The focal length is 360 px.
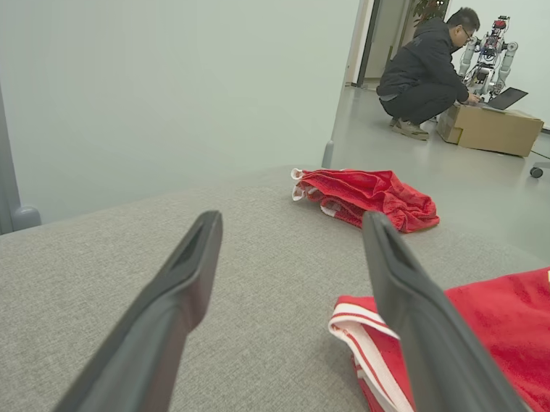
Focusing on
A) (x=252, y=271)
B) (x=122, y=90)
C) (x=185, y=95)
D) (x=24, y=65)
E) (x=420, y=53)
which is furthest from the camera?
(x=420, y=53)

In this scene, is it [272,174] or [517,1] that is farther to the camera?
[517,1]

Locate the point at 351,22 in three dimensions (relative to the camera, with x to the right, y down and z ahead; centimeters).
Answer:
(24.6, -59.3, 111.5)

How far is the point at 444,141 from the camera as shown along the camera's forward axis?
3014mm

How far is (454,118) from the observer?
2870mm

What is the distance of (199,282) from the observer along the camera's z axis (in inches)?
3.25

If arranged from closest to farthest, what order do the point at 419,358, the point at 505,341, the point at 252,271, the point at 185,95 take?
the point at 419,358, the point at 505,341, the point at 252,271, the point at 185,95

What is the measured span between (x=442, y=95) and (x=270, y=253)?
274.8 cm

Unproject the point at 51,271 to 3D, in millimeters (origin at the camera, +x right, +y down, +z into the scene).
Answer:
(-186, 54, 293)

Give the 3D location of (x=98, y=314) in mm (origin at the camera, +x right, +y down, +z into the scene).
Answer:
(-126, 78, 254)

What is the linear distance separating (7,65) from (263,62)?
0.561 m

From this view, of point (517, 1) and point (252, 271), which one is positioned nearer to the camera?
point (252, 271)

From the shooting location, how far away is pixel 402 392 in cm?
21.0

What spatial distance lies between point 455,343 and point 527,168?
3198 mm

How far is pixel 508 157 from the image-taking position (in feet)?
9.419

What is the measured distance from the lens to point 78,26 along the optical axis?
574 millimetres

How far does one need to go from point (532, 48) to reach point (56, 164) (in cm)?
414.0

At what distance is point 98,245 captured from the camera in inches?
13.26

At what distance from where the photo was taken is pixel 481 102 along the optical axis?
2.925 m

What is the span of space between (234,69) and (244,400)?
782 mm

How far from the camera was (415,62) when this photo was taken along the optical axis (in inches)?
101.83

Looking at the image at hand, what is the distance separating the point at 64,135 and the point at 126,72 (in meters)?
0.163

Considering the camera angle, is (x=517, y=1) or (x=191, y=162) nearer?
(x=191, y=162)
